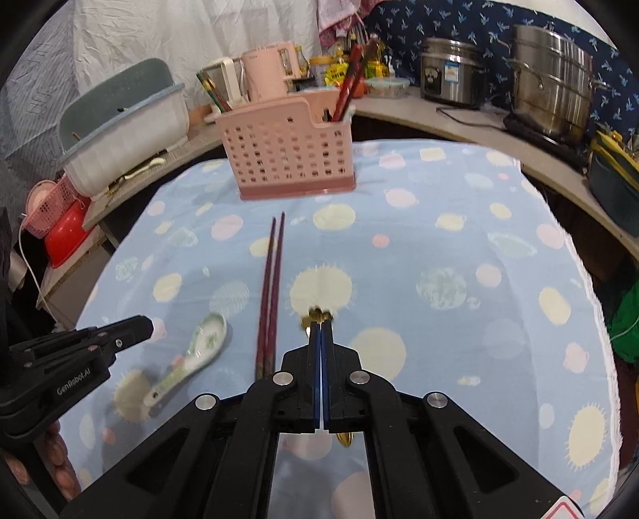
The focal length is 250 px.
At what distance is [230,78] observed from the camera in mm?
562

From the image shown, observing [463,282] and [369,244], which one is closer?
[463,282]

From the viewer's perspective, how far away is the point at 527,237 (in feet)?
0.77

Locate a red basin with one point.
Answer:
(66, 235)

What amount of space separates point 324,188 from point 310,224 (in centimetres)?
7.8

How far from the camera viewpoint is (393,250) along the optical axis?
0.26 meters

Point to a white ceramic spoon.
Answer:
(199,349)

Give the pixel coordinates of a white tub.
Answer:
(127, 131)

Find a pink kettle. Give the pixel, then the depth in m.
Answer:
[267, 71], 0.625 m

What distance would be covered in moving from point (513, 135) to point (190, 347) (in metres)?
0.85

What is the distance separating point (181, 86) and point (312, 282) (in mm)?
641

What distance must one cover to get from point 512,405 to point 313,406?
0.18m

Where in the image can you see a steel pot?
(551, 92)

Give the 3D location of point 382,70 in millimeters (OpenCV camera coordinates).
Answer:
(263, -851, 784)

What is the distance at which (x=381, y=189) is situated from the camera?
33.7 cm

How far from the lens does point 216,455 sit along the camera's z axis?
0.168 feet

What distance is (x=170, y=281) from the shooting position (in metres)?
0.28

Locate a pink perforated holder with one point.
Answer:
(288, 148)

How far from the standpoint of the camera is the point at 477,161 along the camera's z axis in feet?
1.15

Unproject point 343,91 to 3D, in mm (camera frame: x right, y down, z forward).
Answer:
(25, -201, 228)

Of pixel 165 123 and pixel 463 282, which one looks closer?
pixel 463 282

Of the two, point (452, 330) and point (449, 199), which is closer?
point (452, 330)

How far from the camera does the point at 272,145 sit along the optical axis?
301 mm
